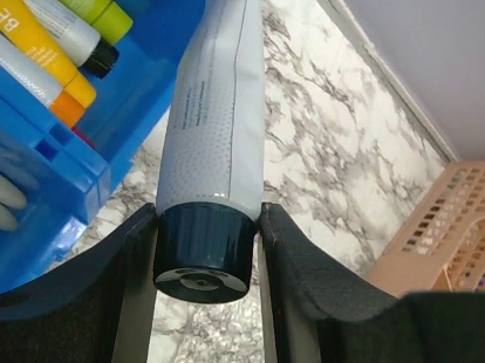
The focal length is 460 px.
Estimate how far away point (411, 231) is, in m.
0.647
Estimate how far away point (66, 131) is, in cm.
24.0
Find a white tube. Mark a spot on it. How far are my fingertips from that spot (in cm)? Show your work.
Where the fingertips would meet: pixel (209, 213), depth ≈ 14.9 cm
White tube: pixel (210, 191), depth ≈ 13.2 cm
Ahead = object depth - fingertip depth = 13.2 - 14.9 = -1.7 cm
Right of the fingertips ≈ 0.1 cm
Down from the fingertips ≈ -0.8 cm
Straight-line distance = √(ahead² + right² + down²) = √((-1.7)² + 0.1² + (-0.8)²) = 1.9 cm
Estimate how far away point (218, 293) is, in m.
0.135
